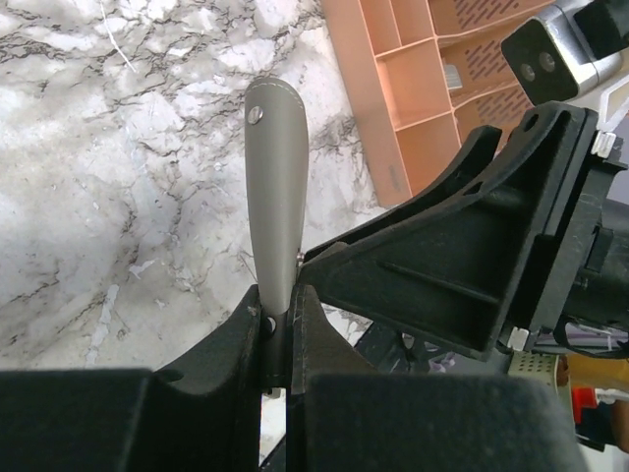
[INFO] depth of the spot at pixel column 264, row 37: 372 millimetres
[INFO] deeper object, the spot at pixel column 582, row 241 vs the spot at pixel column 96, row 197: the spot at pixel column 96, row 197
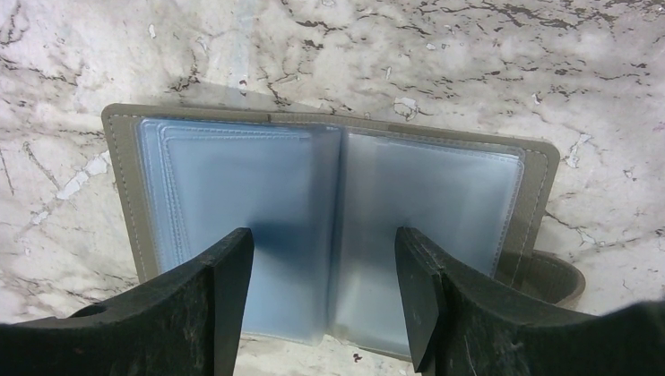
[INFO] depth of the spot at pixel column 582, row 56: 116 millimetres
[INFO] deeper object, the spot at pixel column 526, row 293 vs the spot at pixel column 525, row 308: the spot at pixel column 526, row 293
